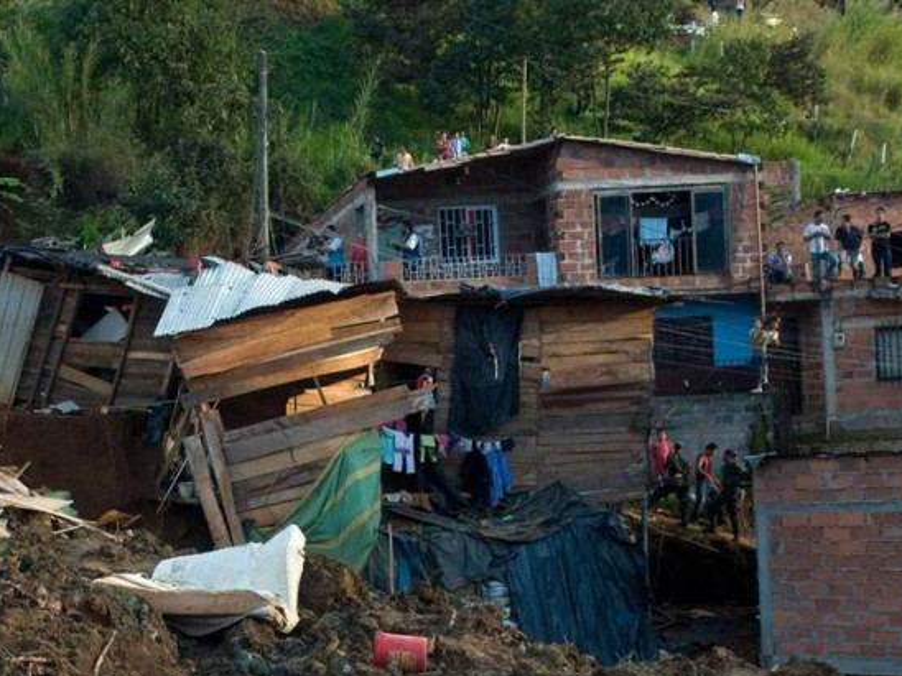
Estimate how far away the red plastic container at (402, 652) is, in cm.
980.5
